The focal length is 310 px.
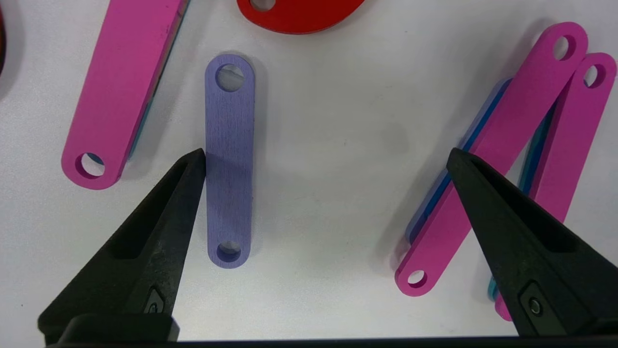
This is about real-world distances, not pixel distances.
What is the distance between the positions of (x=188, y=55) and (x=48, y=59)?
0.160 feet

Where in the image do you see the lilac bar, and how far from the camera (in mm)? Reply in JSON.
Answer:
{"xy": [229, 159], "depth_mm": 121}

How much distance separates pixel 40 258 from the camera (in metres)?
0.129

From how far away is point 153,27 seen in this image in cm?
10.5

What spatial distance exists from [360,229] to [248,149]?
64mm

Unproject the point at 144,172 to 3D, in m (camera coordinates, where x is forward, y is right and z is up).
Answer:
(0.126, -0.065, 0.000)

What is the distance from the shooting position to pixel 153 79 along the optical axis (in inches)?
4.33

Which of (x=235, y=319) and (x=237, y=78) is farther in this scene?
(x=235, y=319)

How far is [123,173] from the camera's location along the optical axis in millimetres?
125

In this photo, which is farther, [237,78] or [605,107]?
[605,107]

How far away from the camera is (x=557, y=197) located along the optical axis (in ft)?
0.463

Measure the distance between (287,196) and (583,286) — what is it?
0.324 feet

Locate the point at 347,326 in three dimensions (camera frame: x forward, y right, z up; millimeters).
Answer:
(159, 21, -80)

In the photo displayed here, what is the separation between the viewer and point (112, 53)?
105mm

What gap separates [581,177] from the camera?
0.502 ft

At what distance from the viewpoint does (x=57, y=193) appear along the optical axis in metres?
0.123

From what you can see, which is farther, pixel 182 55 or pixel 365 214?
pixel 365 214

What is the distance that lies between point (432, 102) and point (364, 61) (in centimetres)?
3.5
